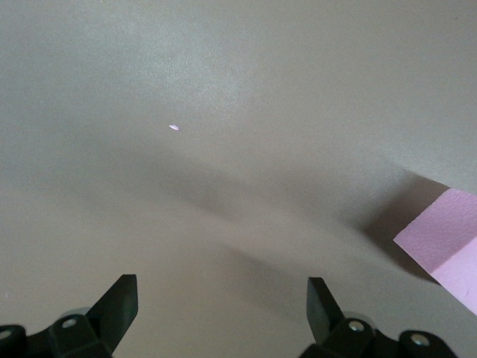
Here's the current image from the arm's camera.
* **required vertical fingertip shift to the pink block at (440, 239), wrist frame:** 2.1 centimeters up
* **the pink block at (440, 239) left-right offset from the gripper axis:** 14.5 centimeters to the right
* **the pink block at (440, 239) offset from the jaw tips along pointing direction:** 3.1 centimeters
